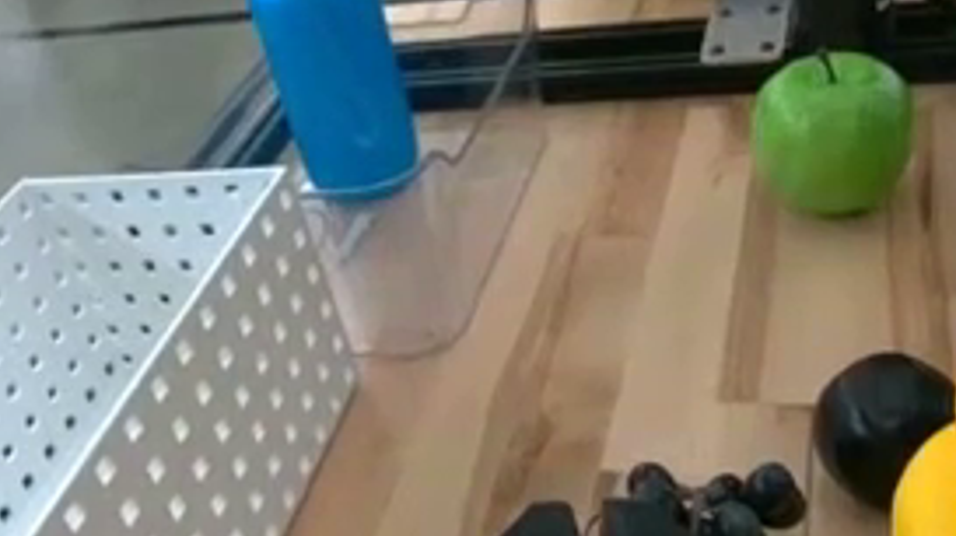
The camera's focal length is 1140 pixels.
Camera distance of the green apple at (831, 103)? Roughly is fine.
Depth: 55 cm.
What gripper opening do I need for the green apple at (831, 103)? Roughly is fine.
8 cm
